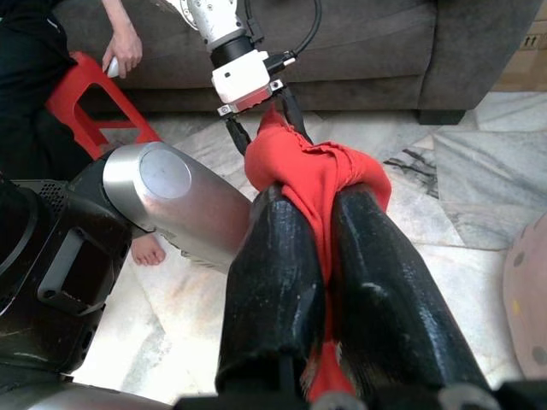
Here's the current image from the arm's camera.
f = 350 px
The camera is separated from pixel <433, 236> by 35.2 inches.
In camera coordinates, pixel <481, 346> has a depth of 28.8 inches.
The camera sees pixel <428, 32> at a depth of 33.7 inches.
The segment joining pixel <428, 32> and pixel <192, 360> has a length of 39.5 inches.
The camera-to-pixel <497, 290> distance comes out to 31.1 inches.
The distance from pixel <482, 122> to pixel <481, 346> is 26.5 inches.
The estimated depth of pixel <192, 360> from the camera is 33.8 inches.
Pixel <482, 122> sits 41.8 inches from the camera.
